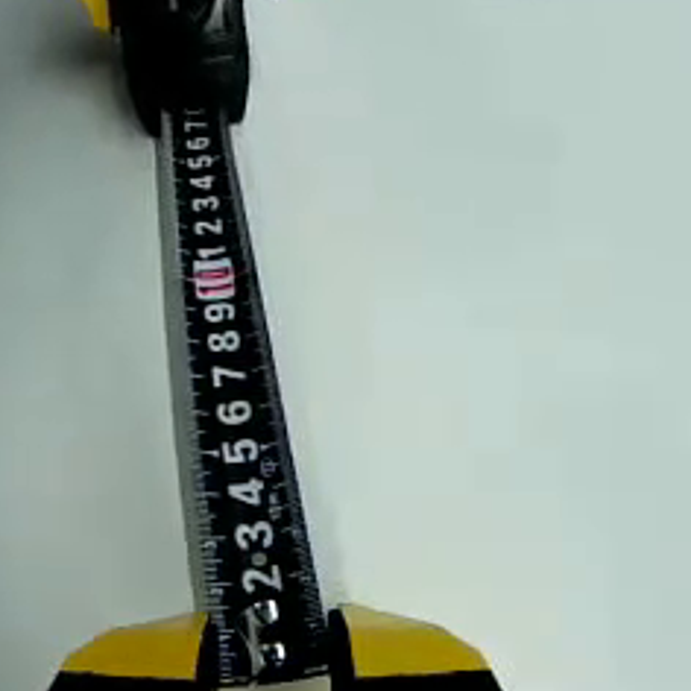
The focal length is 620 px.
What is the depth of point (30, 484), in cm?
15.1
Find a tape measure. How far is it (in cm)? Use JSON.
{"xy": [244, 510], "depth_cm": 13.1}
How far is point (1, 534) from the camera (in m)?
0.14
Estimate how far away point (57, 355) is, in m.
0.17
